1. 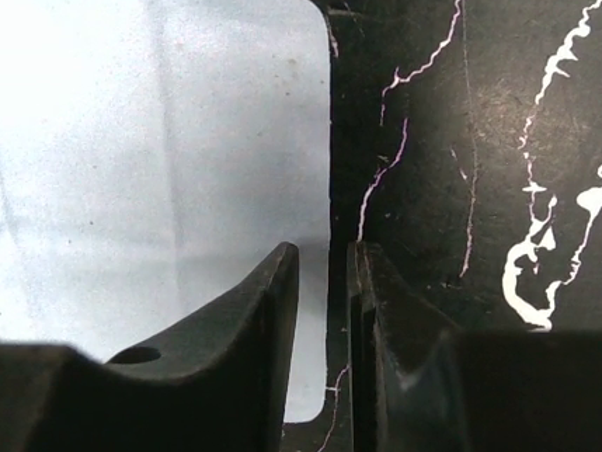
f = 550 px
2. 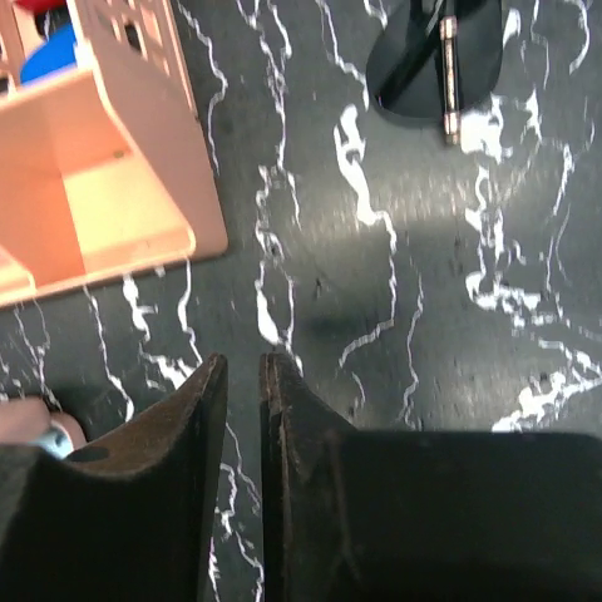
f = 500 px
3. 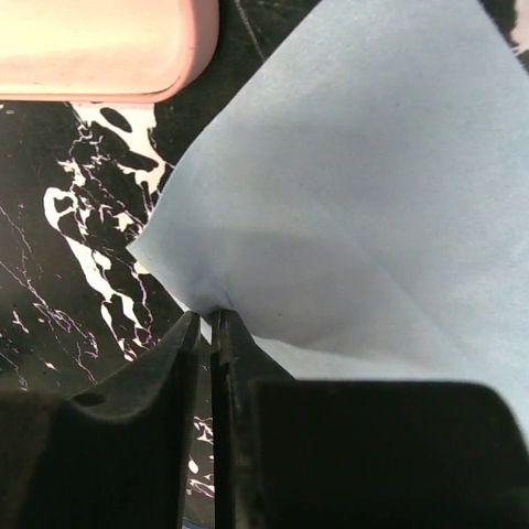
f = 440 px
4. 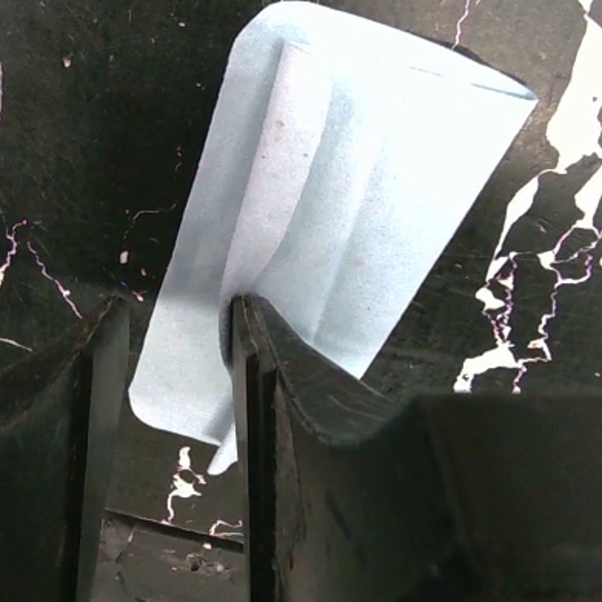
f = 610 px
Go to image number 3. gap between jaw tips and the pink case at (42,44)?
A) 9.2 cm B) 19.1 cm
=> A)
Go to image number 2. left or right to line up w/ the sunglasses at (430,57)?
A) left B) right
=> B)
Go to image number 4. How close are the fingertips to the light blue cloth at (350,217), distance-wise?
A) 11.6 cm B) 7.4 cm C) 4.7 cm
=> C)
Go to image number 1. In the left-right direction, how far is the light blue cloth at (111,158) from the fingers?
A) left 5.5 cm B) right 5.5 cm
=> A)
